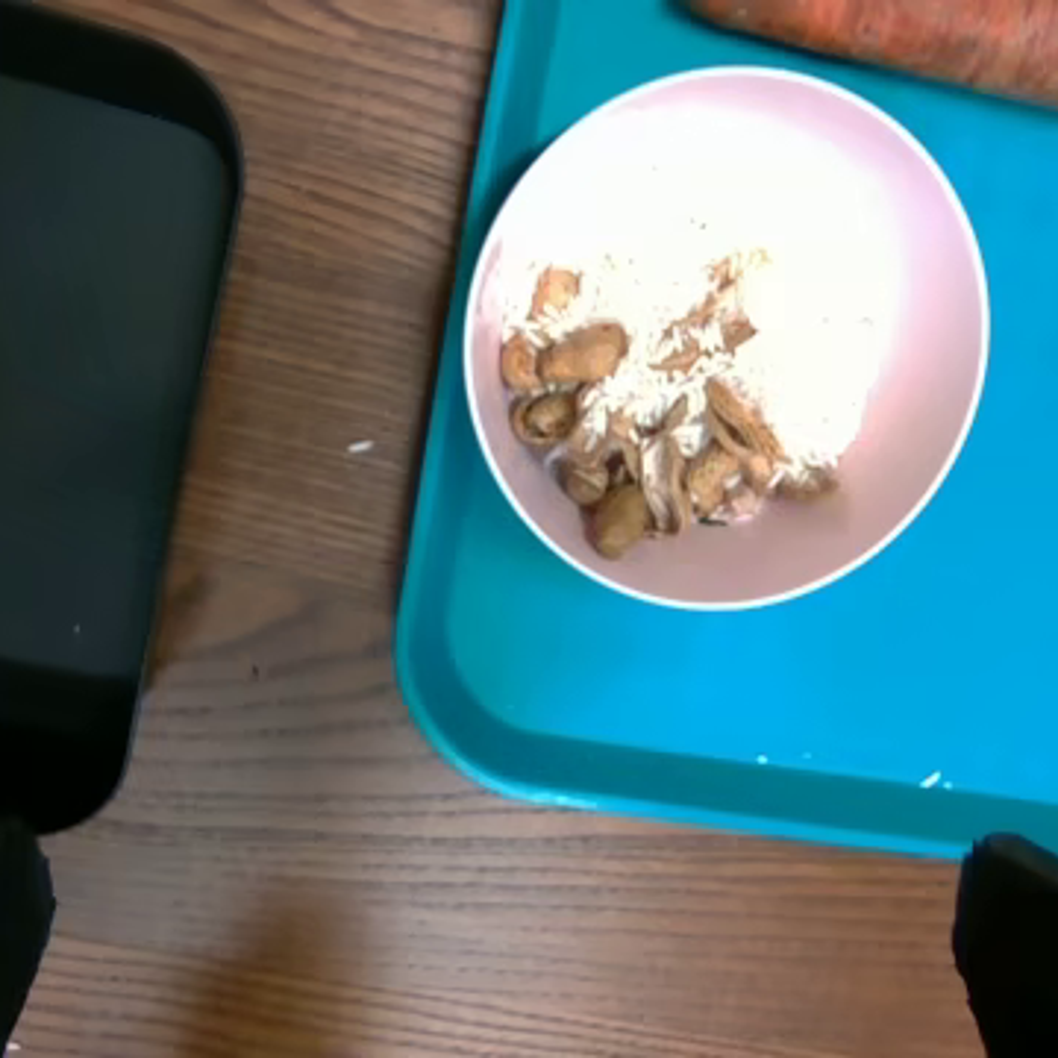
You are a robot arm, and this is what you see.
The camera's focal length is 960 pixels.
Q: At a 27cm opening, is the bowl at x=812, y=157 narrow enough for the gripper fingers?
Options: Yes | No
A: Yes
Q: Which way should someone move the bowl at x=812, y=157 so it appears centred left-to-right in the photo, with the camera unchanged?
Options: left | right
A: left
